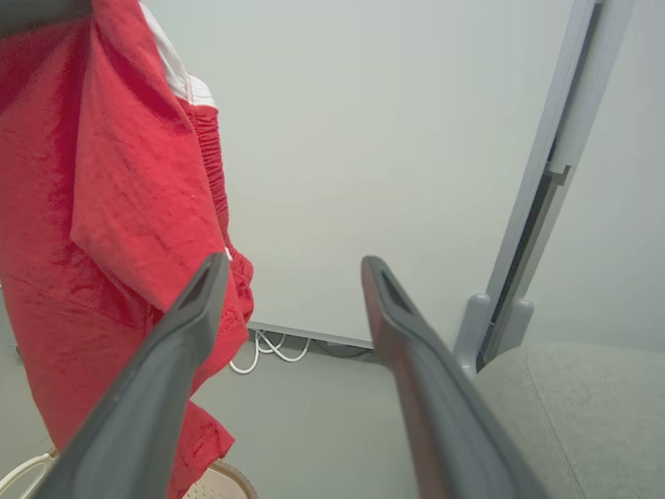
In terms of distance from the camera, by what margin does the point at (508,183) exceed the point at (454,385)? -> 21.4 inches
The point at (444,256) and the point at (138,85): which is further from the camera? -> The point at (444,256)
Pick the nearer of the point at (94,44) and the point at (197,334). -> The point at (197,334)
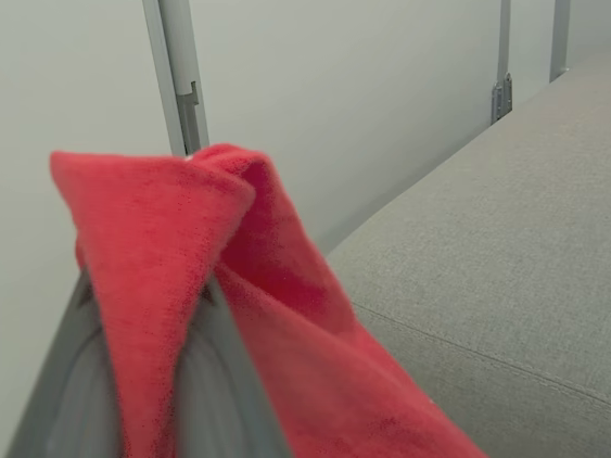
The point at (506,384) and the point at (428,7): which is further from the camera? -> The point at (428,7)
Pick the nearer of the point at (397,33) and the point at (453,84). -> The point at (397,33)
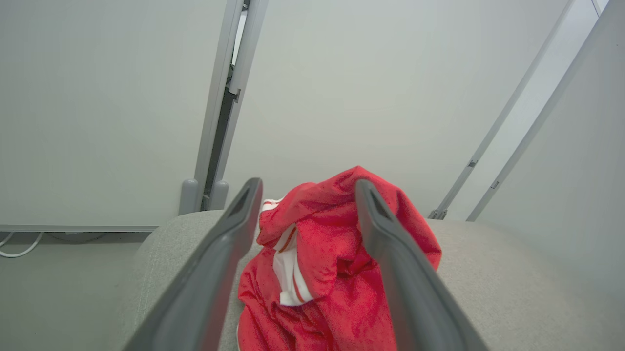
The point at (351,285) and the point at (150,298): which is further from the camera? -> The point at (150,298)
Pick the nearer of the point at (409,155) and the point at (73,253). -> The point at (73,253)
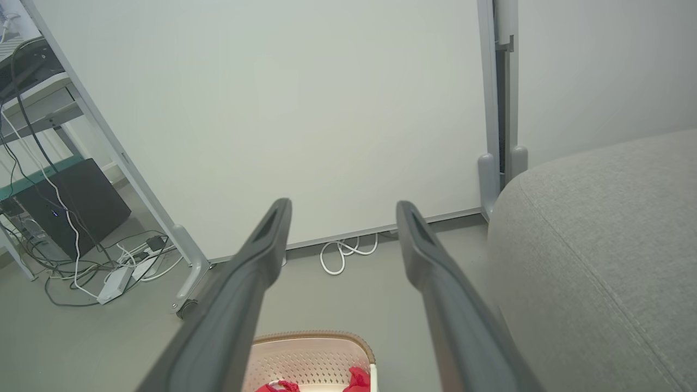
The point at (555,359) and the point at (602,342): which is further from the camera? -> The point at (555,359)
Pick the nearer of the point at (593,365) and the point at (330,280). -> The point at (593,365)
